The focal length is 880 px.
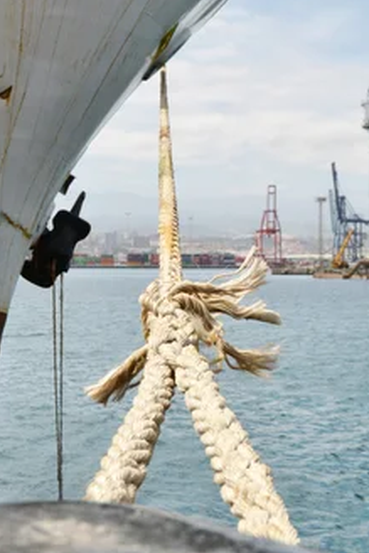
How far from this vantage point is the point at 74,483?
14.4m

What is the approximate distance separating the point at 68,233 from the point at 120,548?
7.52 metres

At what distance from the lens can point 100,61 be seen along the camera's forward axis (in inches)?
295

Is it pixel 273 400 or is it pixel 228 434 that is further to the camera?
pixel 273 400

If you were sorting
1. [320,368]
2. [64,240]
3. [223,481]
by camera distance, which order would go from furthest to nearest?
[320,368] → [64,240] → [223,481]

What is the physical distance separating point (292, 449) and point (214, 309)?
10151 millimetres

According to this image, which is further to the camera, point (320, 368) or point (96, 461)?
point (320, 368)

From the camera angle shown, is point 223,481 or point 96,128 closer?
point 223,481

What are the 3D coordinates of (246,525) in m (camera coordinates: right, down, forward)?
(0.32, 1.29, 4.59)

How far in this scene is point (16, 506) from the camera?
1.84 m

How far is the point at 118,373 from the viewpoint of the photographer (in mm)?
7739

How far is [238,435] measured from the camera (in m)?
5.40

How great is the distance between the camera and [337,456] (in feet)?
55.3

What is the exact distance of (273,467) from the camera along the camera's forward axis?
15.6 m

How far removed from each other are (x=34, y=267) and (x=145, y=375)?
107 inches

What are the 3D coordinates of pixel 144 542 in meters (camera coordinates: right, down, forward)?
(-0.08, 0.51, 1.69)

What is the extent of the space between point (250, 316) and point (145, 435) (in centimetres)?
263

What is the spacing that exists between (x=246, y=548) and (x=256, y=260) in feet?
23.3

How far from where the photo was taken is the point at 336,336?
45052 millimetres

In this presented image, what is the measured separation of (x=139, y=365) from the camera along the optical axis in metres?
7.77

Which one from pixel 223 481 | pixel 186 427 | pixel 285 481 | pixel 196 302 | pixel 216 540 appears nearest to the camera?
pixel 216 540

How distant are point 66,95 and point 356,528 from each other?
7652 millimetres

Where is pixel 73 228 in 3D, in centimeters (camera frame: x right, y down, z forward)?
(-116, -50, 908)
